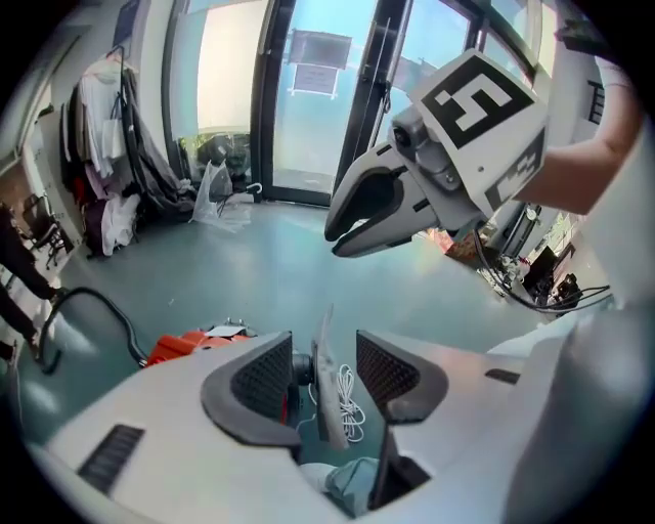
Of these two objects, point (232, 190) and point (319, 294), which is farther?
point (232, 190)

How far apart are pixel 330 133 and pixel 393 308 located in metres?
1.39

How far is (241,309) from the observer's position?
0.66 metres

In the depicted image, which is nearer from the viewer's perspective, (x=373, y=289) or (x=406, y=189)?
(x=406, y=189)

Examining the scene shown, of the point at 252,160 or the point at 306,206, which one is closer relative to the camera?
the point at 252,160

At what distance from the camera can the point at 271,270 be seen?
856mm

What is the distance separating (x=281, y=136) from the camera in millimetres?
1067

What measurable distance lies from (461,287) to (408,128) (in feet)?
5.04

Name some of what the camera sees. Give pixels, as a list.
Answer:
- looped white cord [348,401]

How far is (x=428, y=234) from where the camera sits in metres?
1.63

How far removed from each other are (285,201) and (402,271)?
126.7 centimetres

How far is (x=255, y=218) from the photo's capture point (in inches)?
47.03

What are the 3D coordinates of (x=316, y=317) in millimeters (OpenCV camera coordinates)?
(-48, 281, 714)

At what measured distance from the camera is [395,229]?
0.397ft

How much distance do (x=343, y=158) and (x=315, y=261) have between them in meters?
0.95

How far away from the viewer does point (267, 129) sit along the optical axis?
1.00 metres

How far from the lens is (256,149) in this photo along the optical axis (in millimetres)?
1080

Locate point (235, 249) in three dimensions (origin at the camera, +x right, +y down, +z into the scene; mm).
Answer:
(-589, -67, 918)
